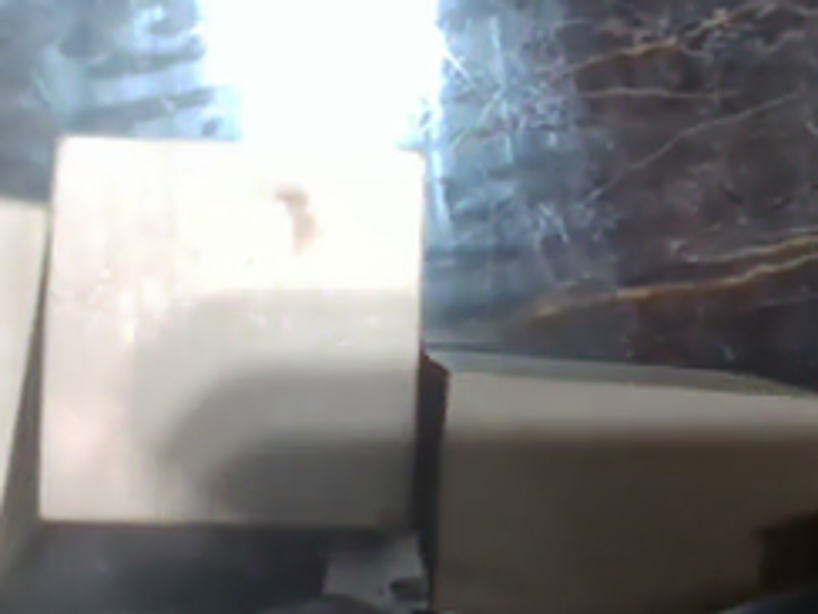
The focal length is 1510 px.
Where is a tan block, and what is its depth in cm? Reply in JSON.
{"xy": [631, 474], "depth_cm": 17.8}
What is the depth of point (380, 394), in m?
0.197
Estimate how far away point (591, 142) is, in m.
0.247
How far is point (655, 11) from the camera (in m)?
0.247
